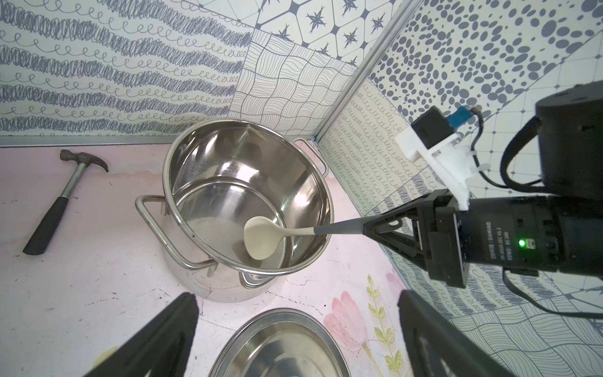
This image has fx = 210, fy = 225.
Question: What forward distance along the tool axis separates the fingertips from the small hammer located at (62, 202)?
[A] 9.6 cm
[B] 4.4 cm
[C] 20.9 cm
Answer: C

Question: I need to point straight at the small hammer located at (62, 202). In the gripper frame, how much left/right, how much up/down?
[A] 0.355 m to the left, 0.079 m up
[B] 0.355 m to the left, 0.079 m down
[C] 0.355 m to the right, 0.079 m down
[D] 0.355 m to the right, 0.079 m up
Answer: B

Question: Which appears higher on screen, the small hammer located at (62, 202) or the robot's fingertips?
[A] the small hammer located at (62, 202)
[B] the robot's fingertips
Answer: A

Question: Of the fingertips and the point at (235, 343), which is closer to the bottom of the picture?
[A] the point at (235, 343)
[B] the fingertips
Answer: A

